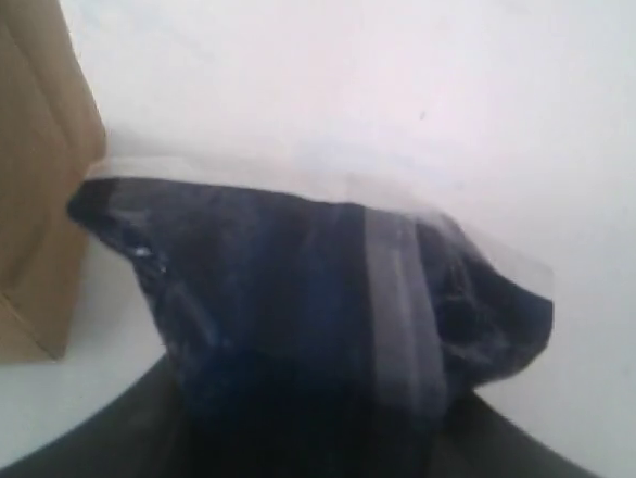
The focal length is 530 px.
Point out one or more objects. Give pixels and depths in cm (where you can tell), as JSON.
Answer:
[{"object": "bag", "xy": [15, 165], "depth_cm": 19.7}, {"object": "pasta pack", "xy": [319, 296]}]

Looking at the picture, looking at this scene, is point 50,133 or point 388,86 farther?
point 388,86

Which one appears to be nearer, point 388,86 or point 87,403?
point 87,403

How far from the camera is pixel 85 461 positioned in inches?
2.53

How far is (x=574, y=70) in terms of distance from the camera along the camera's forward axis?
0.38 metres

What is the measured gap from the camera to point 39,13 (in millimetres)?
206

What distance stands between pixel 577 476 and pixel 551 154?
12.83 inches

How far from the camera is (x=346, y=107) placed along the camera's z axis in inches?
13.67

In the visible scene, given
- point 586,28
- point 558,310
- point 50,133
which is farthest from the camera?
point 586,28

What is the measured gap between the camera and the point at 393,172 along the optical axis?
337 mm

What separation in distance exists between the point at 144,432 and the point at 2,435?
24.4 cm

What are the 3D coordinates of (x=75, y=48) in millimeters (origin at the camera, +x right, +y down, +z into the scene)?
(-154, -121, 334)

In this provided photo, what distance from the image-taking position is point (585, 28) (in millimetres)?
397

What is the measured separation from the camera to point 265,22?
36.0 cm

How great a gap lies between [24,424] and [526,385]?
0.865ft

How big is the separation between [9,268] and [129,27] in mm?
208

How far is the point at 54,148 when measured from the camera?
23.3 cm

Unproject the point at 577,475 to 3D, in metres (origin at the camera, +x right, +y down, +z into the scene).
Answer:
(0.032, 0.029, 0.068)
